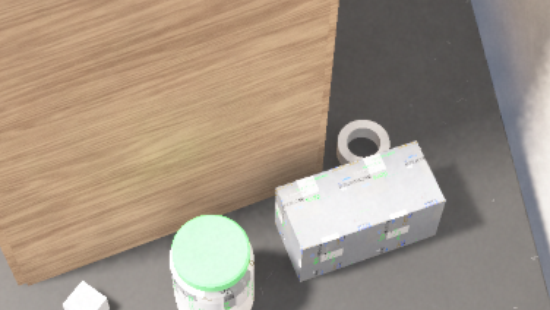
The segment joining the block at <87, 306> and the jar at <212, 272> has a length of 5.6 inches.
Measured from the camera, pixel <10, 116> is 34.9 inches away.
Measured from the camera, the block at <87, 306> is 43.5 inches away.
